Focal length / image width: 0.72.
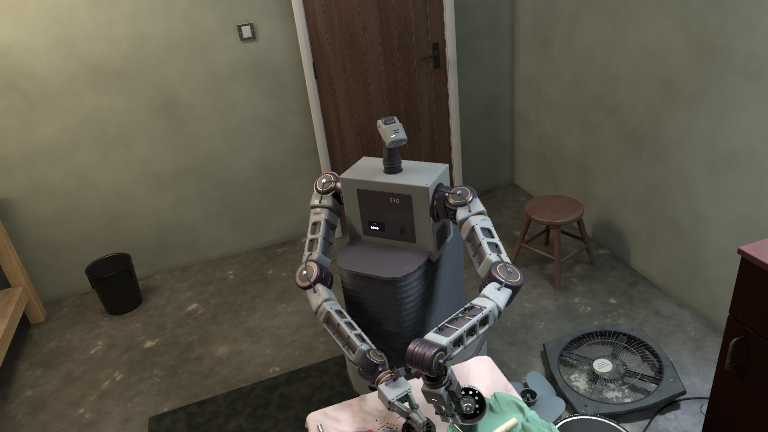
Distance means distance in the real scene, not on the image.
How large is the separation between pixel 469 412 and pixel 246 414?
1.158 meters

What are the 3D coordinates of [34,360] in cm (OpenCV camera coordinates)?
(-174.4, 72.1, 280.0)

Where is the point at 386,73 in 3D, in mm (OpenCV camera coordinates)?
(14, -816, 3211)

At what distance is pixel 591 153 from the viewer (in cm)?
302.6

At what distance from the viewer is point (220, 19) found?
2.915 m

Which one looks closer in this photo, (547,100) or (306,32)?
(306,32)

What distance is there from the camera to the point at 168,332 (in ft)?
9.450

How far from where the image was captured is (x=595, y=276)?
2900mm

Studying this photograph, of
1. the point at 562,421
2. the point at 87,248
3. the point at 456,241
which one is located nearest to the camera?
the point at 562,421

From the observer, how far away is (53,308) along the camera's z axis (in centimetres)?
319.3

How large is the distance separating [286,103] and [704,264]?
226.7 centimetres

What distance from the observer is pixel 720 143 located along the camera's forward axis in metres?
2.216

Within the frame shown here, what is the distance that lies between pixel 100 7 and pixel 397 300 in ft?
6.897

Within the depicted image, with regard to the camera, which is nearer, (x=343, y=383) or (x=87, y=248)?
(x=343, y=383)

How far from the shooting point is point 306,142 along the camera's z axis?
3.345 m

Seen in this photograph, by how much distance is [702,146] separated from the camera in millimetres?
2304

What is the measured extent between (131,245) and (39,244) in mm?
465

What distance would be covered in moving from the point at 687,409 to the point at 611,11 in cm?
175.8

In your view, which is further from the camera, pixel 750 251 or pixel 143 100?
pixel 143 100

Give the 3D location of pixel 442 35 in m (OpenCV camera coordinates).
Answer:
(0.336, -1.036, 3.221)

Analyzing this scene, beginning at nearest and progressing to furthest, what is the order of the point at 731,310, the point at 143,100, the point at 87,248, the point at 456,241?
1. the point at 731,310
2. the point at 456,241
3. the point at 143,100
4. the point at 87,248

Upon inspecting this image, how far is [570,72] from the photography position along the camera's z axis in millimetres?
3028

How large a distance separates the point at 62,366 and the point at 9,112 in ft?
4.214
